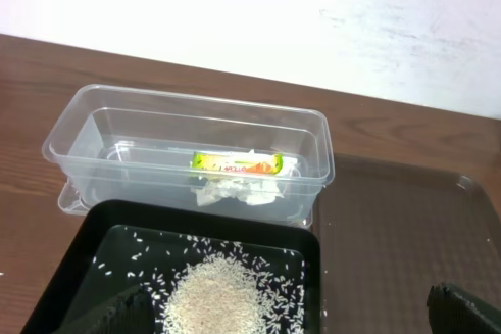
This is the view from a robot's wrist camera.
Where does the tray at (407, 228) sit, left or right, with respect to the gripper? The tray at (407, 228) lies to the gripper's right.
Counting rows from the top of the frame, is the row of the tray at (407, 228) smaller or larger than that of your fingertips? The row number is smaller for the tray at (407, 228).
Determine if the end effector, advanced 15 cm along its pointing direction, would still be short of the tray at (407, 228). yes
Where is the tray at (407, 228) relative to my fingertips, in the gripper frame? It's 17.6 cm to the right, 20.3 cm down and 34.3 cm forward in the gripper's frame.
